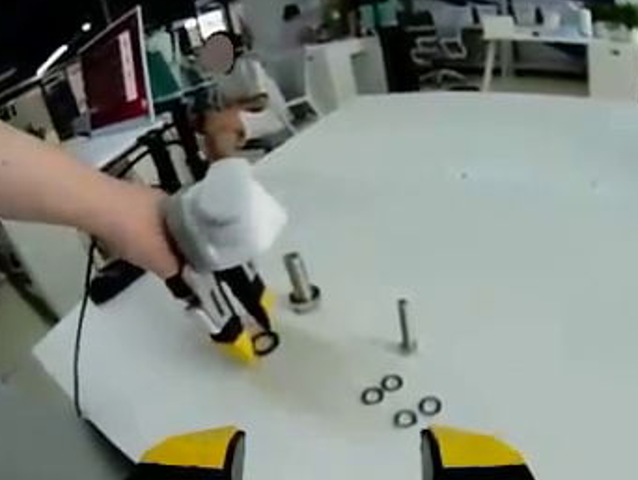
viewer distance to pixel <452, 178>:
2.0 ft
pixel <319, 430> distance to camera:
1.0 ft
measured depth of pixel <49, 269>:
5.6 ft
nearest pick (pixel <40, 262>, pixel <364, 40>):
Pixel <40, 262>
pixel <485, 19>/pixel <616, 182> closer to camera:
Pixel <616, 182>
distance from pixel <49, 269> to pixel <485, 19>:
10.4 ft
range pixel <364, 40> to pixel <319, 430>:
13.4 ft
